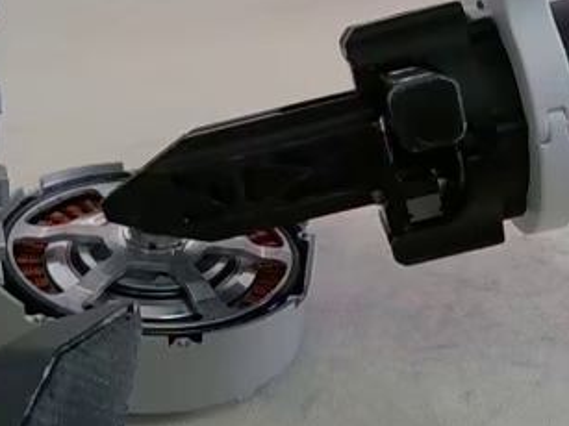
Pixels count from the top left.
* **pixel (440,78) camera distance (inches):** 6.1
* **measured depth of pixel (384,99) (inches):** 6.5
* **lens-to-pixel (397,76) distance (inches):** 6.4
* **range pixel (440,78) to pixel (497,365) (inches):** 4.1
